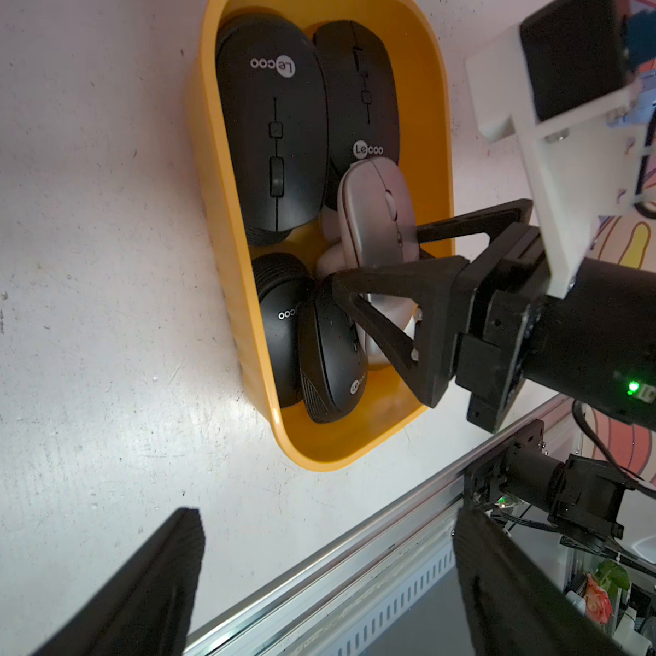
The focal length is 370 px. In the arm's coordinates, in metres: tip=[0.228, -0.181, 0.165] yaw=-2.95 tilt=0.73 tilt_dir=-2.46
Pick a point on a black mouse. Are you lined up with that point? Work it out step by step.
Black mouse: at (267, 66)
Spot straight below the gripper: (163, 382)
Error right in the image ≈ 0.041 m
Error up in the image ≈ 0.148 m
Image right, in the arm's axes = (cos(yaw), sin(yaw)) = (cos(-2.95), sin(-2.95)) = (-0.982, -0.190)
Image up, in the arm's axes = (-sin(yaw), cos(yaw)) = (0.190, -0.982)
Move = error right × image right + error up × image up = 0.041 × (-0.982, -0.190) + 0.148 × (0.190, -0.982) = (-0.012, -0.153) m
New position = tip + move = (0.228, -0.181) + (-0.012, -0.153) = (0.216, -0.334) m
Length of the move = √((-0.012)² + (-0.153)²) = 0.153 m
Lined up (within 0.02 m)? 0.153 ≥ 0.02, so no
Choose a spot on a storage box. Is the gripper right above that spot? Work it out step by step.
Storage box: at (376, 413)
Spot straight below the gripper: (163, 382)
Error right in the image ≈ 0.128 m
Error up in the image ≈ -0.035 m
Image right, in the arm's axes = (cos(yaw), sin(yaw)) = (cos(-2.95), sin(-2.95)) = (-0.982, -0.190)
Image up, in the arm's axes = (-sin(yaw), cos(yaw)) = (0.190, -0.982)
Move = error right × image right + error up × image up = 0.128 × (-0.982, -0.190) + (-0.035) × (0.190, -0.982) = (-0.132, 0.010) m
New position = tip + move = (0.228, -0.181) + (-0.132, 0.010) = (0.096, -0.171) m
Length of the move = √((-0.132)² + 0.010²) = 0.132 m
Lined up (within 0.02 m)? 0.132 ≥ 0.02, so no
